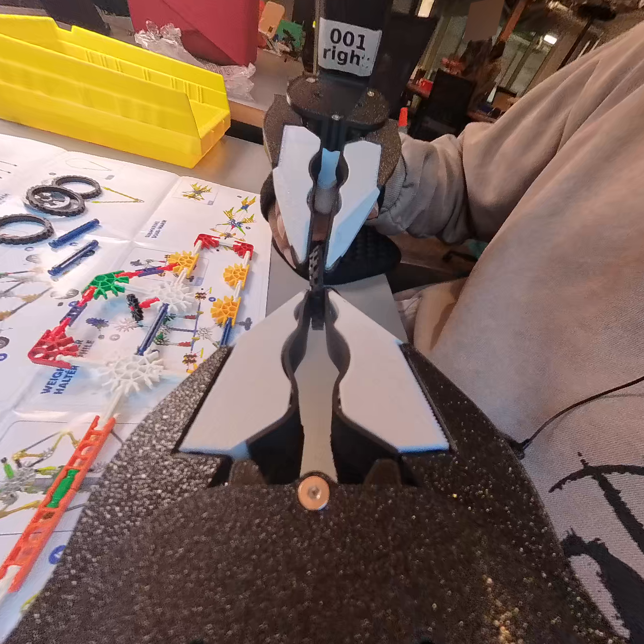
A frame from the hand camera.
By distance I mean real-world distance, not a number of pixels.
Straight-line distance, point (45, 211) to point (21, 291): 12 centimetres.
Point (340, 351) and point (163, 427) sit about 6 centimetres from each other.
The distance from the camera to point (45, 211) is 28 centimetres.
The picture puts point (34, 550) at a depth of 12 centimetres.
From where the picture was taken, point (80, 438) is about 16 centimetres away.
